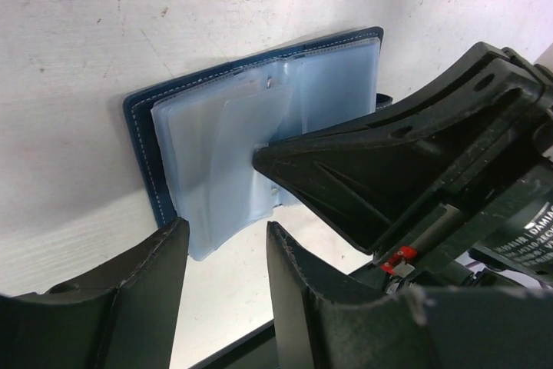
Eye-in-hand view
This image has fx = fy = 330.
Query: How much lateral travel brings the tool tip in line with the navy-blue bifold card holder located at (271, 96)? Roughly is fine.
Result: Estimate: 2 cm right.
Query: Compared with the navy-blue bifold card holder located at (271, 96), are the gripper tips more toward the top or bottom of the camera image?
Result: The gripper tips are closer to the bottom edge than the navy-blue bifold card holder located at (271, 96).
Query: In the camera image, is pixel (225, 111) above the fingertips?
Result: Yes.
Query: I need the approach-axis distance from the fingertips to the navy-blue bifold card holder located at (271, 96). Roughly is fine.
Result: Something like 7 cm.
